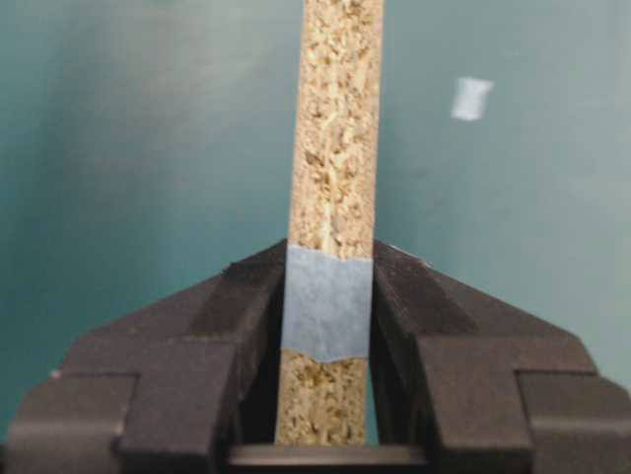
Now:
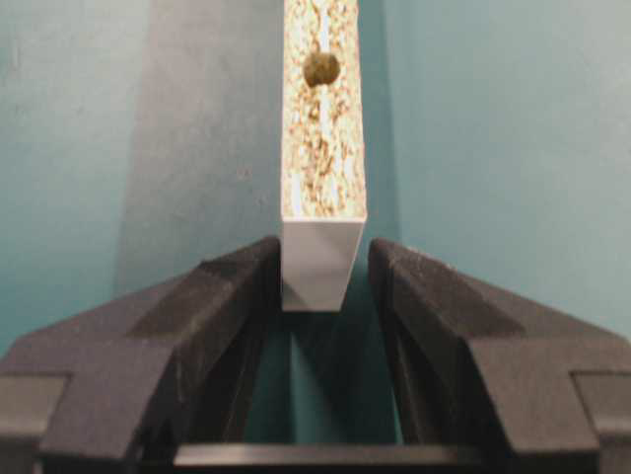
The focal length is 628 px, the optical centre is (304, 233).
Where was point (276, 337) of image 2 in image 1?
hidden
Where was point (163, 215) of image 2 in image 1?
hidden
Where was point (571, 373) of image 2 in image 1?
on the gripper
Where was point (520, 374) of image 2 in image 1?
on the gripper
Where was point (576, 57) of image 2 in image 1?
out of view
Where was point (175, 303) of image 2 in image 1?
on the gripper
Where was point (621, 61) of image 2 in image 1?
out of view
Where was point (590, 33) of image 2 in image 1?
out of view
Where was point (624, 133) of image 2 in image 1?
out of view
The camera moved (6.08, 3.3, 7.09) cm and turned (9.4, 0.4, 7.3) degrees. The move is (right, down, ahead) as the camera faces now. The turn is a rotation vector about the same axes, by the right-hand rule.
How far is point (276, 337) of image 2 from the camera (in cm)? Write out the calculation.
Same point in image 1: hidden, so can't triangulate
Depth ~ 15.8 cm
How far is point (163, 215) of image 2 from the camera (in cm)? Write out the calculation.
Same point in image 1: hidden, so can't triangulate
Depth ~ 17.2 cm
